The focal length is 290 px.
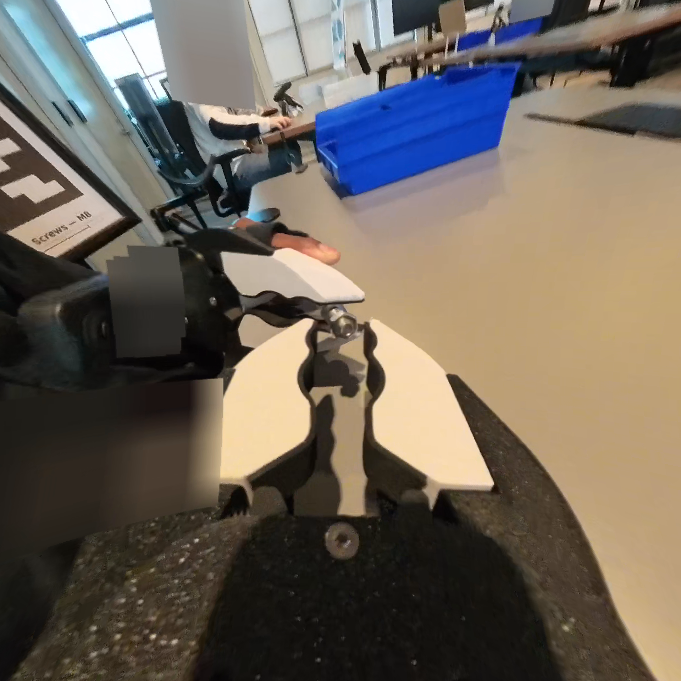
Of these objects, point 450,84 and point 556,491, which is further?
point 450,84

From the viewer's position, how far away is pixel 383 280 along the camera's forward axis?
0.30m

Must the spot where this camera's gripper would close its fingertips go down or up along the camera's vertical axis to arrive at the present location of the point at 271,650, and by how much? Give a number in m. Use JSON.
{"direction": "down", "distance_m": 0.052}

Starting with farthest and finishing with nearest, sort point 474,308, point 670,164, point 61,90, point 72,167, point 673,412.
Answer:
point 61,90
point 72,167
point 670,164
point 474,308
point 673,412

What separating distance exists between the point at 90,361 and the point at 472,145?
585 mm

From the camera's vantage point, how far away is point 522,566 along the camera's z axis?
1.83 inches

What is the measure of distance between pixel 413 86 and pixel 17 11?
12.193 feet

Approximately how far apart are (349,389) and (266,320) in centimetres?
8.0

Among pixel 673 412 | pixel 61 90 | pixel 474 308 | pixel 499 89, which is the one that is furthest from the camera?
pixel 61 90

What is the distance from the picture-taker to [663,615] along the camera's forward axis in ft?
0.36

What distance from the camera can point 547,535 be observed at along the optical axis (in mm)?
53

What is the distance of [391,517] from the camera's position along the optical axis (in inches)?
5.94

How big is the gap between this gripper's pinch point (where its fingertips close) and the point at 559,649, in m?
0.12

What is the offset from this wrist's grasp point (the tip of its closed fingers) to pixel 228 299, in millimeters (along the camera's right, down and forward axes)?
(-78, -18, 57)

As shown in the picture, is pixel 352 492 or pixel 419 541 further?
pixel 352 492

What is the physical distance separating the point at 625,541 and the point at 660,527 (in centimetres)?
1.7

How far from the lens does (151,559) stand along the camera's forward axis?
0.05 metres

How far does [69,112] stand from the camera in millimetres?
2283

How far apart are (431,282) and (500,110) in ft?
1.25

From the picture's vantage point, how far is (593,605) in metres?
0.04

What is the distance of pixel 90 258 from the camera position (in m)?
2.02

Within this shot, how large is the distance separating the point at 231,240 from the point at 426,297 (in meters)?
0.18

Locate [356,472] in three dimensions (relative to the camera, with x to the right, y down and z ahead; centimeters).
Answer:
(1.0, 8.0, 17.3)

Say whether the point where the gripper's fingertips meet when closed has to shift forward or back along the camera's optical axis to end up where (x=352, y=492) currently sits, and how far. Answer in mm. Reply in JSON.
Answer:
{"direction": "forward", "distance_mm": 23}

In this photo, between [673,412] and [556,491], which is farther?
[673,412]

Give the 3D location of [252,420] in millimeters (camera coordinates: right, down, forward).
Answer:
(-23, 21, 75)

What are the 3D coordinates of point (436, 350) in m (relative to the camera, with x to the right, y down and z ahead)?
(0.074, 0.008, 0.222)
